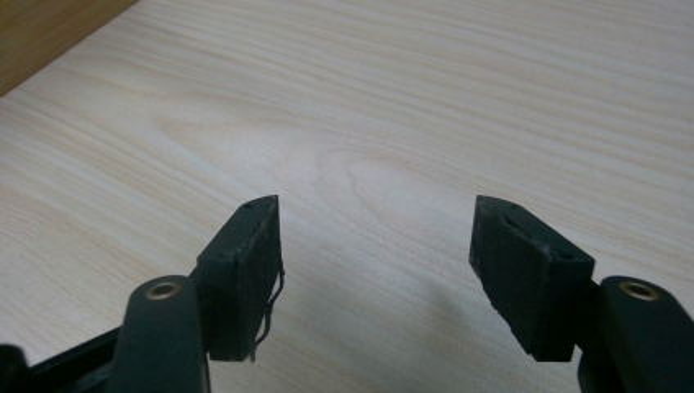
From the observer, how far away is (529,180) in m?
0.14

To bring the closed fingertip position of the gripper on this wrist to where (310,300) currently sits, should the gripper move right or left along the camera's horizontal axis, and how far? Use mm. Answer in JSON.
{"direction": "left", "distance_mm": 21}

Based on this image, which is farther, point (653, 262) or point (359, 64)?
point (359, 64)

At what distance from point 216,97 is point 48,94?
3.31 inches

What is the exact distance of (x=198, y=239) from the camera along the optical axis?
5.10 inches

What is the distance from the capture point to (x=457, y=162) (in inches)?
5.80

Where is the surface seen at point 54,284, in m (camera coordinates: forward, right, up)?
(0.121, -0.100, -0.030)

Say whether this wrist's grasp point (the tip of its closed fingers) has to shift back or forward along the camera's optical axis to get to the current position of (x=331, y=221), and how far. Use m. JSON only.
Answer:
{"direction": "forward", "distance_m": 0.021}

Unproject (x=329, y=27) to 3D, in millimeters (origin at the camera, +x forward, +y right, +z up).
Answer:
(200, -9, 95)

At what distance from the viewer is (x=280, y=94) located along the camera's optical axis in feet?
0.56

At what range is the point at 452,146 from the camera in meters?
0.15

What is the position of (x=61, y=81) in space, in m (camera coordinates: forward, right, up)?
(0.178, -0.144, 0.058)

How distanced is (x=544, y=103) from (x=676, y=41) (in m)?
0.10

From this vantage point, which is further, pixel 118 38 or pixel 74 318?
pixel 118 38

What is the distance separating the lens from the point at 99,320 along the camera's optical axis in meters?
0.12

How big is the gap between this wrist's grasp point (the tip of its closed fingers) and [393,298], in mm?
29

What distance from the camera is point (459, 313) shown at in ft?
0.38

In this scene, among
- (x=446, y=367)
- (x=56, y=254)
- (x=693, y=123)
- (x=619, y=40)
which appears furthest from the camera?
(x=619, y=40)

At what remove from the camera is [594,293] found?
0.214 ft

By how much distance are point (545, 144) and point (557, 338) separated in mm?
107

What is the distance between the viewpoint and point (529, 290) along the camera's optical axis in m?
0.07

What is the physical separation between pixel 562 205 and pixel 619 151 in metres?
0.04

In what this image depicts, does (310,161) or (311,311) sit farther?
(310,161)

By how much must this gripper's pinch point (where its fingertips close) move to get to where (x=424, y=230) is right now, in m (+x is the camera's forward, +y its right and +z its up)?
(0.019, 0.020, -0.006)

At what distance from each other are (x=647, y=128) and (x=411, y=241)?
4.83 inches

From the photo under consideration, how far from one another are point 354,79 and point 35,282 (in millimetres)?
151

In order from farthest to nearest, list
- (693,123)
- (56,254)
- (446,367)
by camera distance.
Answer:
(693,123) > (56,254) > (446,367)
